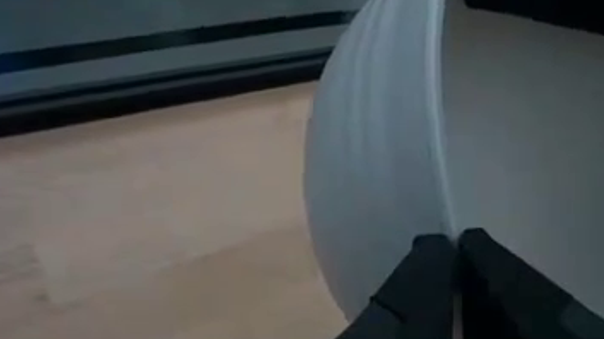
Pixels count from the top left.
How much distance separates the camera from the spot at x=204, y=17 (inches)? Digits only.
69

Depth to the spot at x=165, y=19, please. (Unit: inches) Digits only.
67

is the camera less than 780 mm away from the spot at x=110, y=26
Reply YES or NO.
NO

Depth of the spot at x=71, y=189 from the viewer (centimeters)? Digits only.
37

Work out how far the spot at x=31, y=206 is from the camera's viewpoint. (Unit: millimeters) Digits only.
356

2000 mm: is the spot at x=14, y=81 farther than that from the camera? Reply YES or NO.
NO

